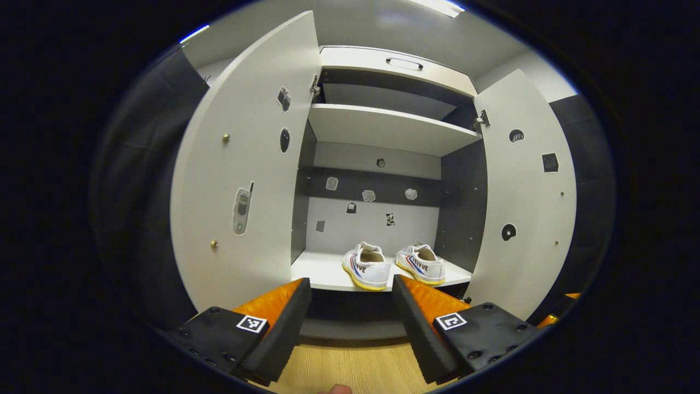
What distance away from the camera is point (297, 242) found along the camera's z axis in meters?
0.491

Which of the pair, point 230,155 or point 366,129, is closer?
point 230,155

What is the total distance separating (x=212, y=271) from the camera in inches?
4.03

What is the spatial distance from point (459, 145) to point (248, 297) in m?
0.667

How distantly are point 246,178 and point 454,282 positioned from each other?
51.7 centimetres

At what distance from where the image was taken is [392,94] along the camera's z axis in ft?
1.586

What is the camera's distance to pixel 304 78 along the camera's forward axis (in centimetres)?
26.5

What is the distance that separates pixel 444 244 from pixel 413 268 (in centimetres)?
25.6

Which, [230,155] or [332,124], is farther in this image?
[332,124]

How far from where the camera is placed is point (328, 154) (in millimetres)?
601

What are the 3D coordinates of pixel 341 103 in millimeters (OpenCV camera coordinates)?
(-30, -415, 583)

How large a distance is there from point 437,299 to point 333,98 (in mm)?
686

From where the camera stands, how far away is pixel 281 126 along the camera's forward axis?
0.232 metres

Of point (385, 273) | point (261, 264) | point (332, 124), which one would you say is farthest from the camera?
point (332, 124)

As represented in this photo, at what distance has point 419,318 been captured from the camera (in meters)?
0.075

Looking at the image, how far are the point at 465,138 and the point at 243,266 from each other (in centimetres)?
60.5

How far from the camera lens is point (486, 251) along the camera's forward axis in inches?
13.48

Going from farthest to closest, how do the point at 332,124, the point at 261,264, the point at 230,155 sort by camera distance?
the point at 332,124 > the point at 261,264 > the point at 230,155

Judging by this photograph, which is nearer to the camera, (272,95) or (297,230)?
(272,95)

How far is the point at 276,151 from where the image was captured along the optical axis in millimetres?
237

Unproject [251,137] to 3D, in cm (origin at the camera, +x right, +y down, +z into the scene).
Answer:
(-10.5, -7.6, 15.7)

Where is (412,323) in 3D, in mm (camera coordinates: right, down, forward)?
(39, 89, 78)

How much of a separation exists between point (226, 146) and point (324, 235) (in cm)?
54.2
